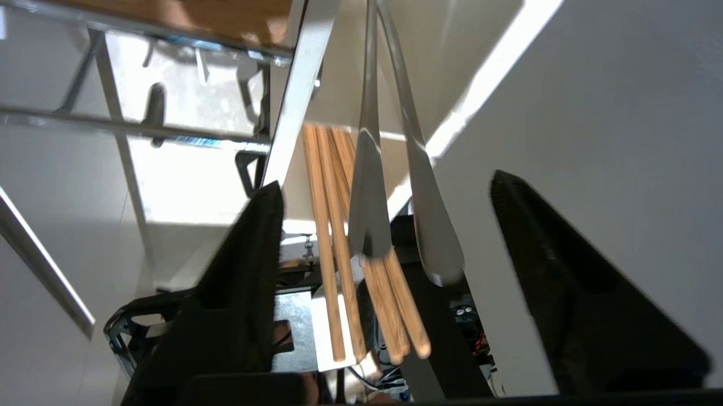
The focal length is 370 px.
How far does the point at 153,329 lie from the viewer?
1.430 ft

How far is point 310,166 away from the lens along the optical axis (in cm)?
22.4

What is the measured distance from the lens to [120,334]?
44.7 centimetres

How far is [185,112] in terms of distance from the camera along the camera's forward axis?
2.863 feet

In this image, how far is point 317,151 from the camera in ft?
0.75
